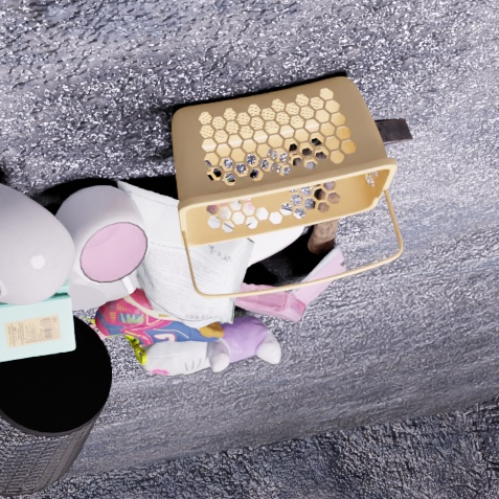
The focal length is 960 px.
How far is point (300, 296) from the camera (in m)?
1.255
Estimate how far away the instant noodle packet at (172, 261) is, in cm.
104.9
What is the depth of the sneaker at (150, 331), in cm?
130.1
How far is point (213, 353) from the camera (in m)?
1.397
